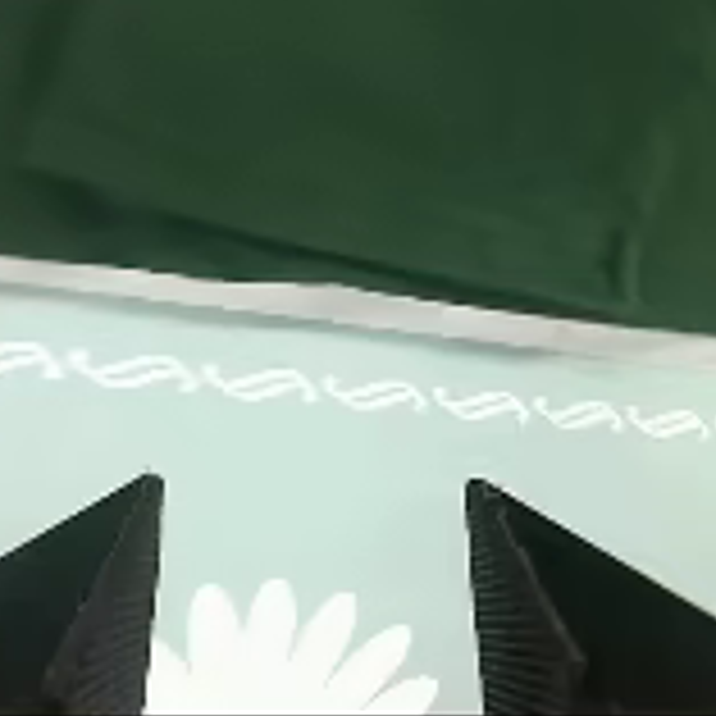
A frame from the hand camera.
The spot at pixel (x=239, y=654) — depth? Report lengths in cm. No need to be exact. 30 cm
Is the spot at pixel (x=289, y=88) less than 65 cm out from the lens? yes
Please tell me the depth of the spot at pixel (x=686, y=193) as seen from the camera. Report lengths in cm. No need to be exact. 34 cm
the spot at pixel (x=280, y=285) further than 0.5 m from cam no
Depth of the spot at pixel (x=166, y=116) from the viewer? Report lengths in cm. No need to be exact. 28 cm
